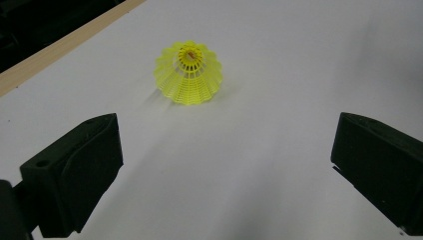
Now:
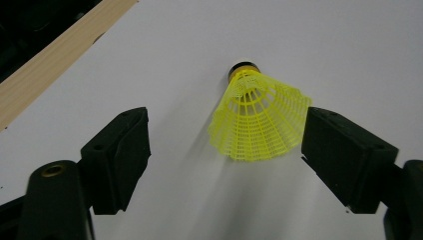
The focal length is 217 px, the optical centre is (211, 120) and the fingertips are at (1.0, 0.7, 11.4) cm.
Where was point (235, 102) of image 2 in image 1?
[182, 70]
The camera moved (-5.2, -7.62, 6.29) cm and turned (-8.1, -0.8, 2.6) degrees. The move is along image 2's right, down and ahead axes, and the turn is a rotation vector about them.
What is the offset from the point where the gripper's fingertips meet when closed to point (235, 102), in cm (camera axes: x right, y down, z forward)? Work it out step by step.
Same point in image 1: (182, 70)
Lens distortion: small
With the camera's turn undone = (182, 70) rotated by (8.1, 0.8, -2.6) degrees = (181, 38)
Disparity in y = 38 − 102 = -64 px
Pixels from centre = 38 − 120 = -82 px
Depth = (focal length × move down − pixels from centre × move ahead) ÷ disparity = (217 × (-7.62) − (-82) × 6.29) ÷ (-64) = (-1653.54 − (-515.78)) ÷ (-64) = -1137.76 ÷ (-64) = 17.8 cm
Right of the camera = (x − centre x) × depth ÷ focal length = (235 − 211) × 17.8 ÷ 217 = 2.0 cm
Down from the camera = (y − centre y) × depth ÷ focal length = (102 − 120) × 17.8 ÷ 217 = -1.5 cm
From the fingertips = (right, down, depth) − fingertips = (2.0, -1.5, 17.8) − (1.0, 0.7, 11.4) = (1.0, -2.2, 6.4) cm
Between the fingers? no
